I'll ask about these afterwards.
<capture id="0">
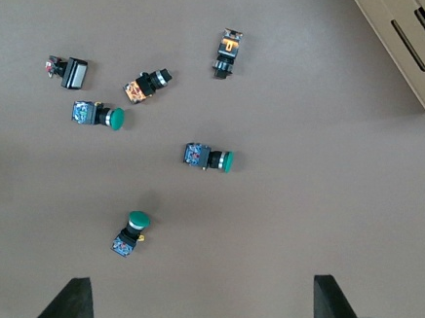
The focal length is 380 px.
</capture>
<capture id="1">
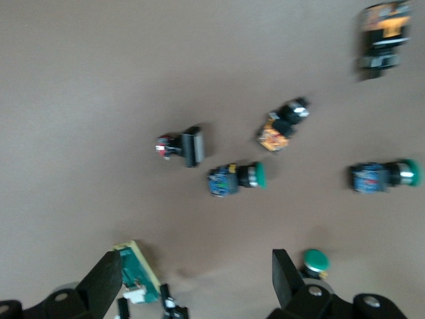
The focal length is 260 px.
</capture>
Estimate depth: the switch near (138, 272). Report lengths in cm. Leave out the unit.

44.0

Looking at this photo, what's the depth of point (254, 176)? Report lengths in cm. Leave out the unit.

35.3

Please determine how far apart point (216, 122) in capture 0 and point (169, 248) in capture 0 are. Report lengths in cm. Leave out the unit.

24.5

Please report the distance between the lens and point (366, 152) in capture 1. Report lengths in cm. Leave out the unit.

35.6

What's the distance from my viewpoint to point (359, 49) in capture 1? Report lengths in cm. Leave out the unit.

30.6

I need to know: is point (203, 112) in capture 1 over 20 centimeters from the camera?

yes

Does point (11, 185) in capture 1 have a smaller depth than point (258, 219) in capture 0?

yes

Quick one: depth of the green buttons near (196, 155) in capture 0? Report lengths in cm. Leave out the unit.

62.8

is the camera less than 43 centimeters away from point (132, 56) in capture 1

yes

